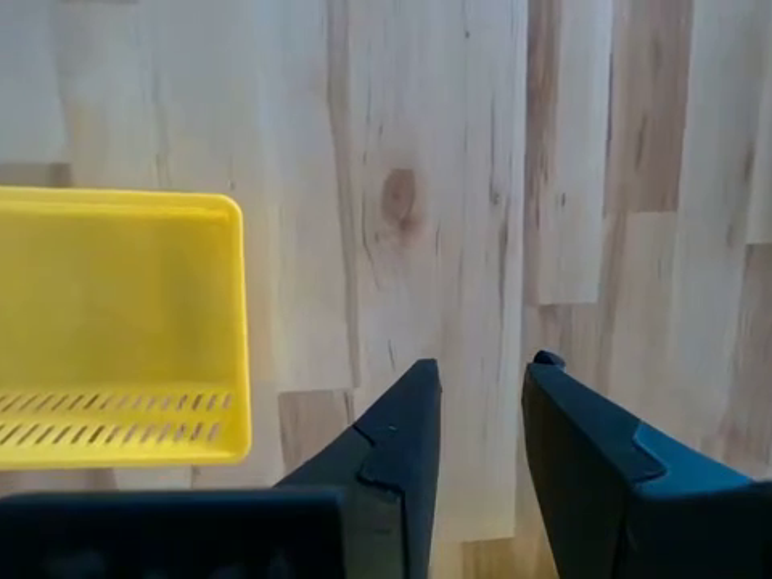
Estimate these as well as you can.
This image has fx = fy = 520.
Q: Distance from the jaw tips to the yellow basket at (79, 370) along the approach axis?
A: about 13 centimeters
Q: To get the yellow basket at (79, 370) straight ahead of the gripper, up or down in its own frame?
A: down
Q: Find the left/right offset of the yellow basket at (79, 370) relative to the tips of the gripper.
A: left: 19 centimeters
